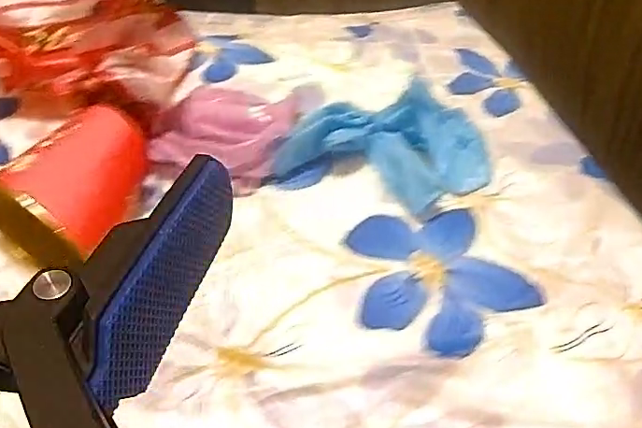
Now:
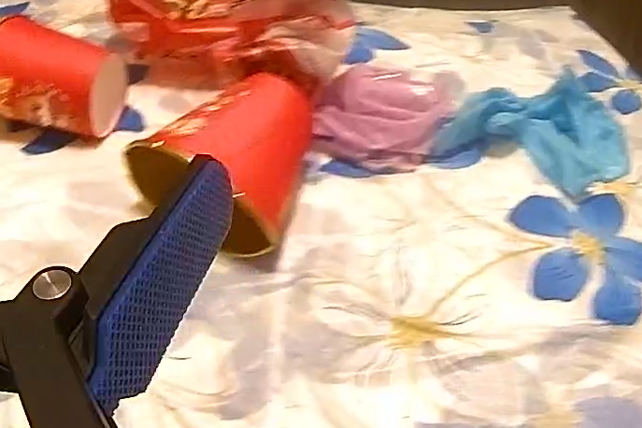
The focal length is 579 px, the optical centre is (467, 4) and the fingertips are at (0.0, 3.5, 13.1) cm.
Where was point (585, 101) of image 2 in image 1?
[437, 110]
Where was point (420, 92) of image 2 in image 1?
[255, 114]
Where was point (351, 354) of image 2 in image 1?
[176, 384]
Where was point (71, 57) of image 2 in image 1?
out of view
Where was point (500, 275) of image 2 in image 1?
[328, 302]
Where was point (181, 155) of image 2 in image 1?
[13, 195]
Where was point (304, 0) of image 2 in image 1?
[131, 29]
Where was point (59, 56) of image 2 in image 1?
out of view
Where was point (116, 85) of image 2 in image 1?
out of view
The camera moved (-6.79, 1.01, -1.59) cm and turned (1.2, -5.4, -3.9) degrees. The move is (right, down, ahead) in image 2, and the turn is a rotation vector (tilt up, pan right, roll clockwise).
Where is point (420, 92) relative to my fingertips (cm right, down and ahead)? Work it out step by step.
Match in image 1: (255, 114)
Lens distortion: too large to triangulate
Depth by eye ≈ 32.9 cm
Right of the camera = (x − centre x) × depth ÷ focal length = (420 − 467) × 32.9 ÷ 579 = -2.7 cm
Down from the camera = (y − centre y) × depth ÷ focal length = (92 − 4) × 32.9 ÷ 579 = 5.0 cm
Offset = (right, down, depth) − fingertips = (-2.7, 5.0, 32.9) − (0.0, 3.5, 13.1) = (-2.7, 1.5, 19.8) cm
Between the fingers? no
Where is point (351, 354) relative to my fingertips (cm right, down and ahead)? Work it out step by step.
Match in image 1: (176, 384)
Lens distortion: too large to triangulate
Depth by eye ≈ 20.6 cm
Right of the camera ≈ -4.8 cm
Down from the camera ≈ 14.6 cm
Offset = (right, down, depth) − fingertips = (-4.8, 14.6, 20.6) − (0.0, 3.5, 13.1) = (-4.8, 11.1, 7.5) cm
Between the fingers? no
